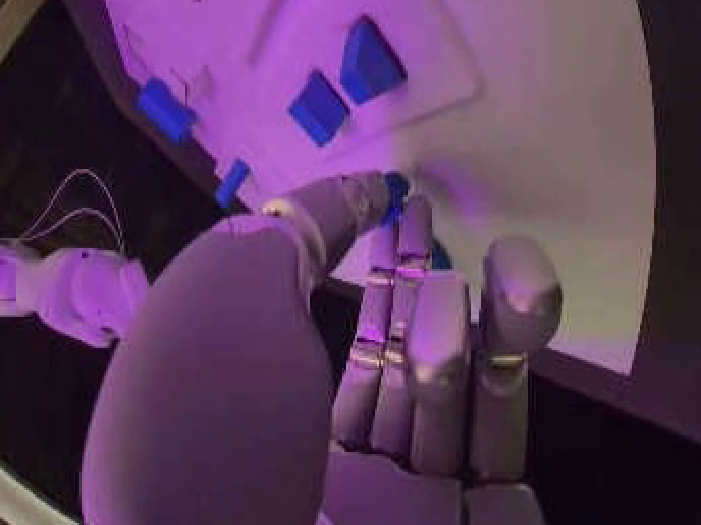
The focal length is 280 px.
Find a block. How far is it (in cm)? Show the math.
Location: (369, 66)
Edge pixels: (347, 37), (384, 93)
Size in the image = sqrt((384 - 347)^2 + (93 - 37)^2) = 67 px
Physical size: about 2.0 cm
Distance = focal length * physical size / size in the image = 280 * 2.0 / 67 = 8.4 cm
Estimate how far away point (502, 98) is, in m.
0.07
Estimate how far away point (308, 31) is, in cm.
9.4
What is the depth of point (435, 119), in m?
0.10
